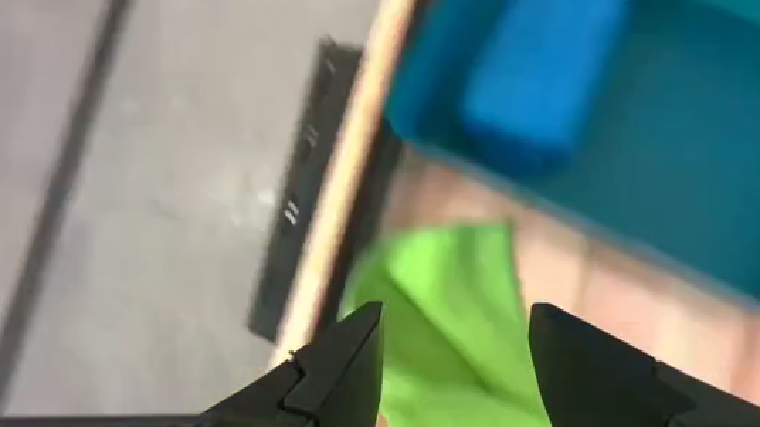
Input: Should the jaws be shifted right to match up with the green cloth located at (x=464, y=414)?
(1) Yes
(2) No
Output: 1
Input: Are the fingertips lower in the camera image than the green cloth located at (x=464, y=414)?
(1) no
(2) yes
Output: 1
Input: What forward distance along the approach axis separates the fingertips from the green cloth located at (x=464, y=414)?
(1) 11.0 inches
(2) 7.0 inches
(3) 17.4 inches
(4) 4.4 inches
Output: 4
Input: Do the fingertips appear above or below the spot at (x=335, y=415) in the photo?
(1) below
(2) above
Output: 2
